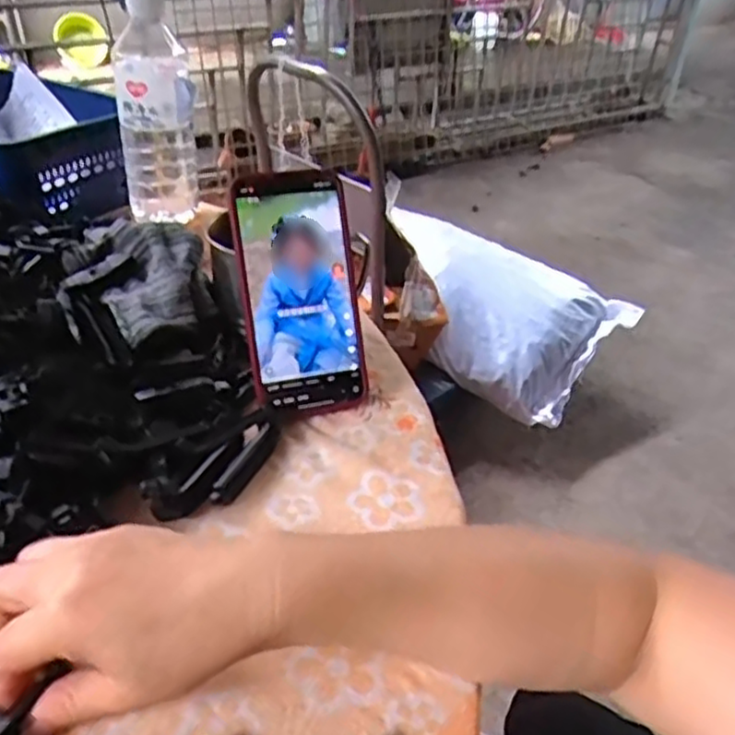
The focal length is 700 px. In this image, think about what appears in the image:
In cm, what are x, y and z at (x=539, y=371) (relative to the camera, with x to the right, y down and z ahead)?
(36.2, 0.8, 148.7)

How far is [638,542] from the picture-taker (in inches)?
57.20

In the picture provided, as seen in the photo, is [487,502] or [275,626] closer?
[275,626]

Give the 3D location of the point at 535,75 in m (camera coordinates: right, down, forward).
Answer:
(0.538, -0.937, 2.265)

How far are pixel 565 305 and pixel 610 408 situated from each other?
11.47 inches

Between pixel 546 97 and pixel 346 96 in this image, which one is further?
pixel 546 97

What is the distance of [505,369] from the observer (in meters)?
1.472

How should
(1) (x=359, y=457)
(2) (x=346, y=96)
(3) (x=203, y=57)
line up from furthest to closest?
1. (3) (x=203, y=57)
2. (2) (x=346, y=96)
3. (1) (x=359, y=457)

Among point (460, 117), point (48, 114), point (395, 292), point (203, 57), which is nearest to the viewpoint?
point (48, 114)

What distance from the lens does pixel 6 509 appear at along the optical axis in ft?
1.089

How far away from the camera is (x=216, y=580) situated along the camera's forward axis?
0.287m

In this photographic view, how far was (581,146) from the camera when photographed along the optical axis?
2662 mm

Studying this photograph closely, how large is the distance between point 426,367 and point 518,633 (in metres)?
1.173

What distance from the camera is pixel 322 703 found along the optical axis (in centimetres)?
32.3

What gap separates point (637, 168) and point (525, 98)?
0.608m

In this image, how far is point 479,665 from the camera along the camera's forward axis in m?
0.325

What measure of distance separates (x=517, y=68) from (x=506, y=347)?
1.215 m

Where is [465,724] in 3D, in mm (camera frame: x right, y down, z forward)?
(44, 161, 320)

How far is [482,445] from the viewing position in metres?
1.524

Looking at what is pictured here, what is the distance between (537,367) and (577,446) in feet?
0.687

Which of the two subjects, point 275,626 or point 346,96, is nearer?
point 275,626

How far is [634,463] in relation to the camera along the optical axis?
62.02 inches

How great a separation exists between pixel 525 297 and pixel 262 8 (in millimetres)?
1139
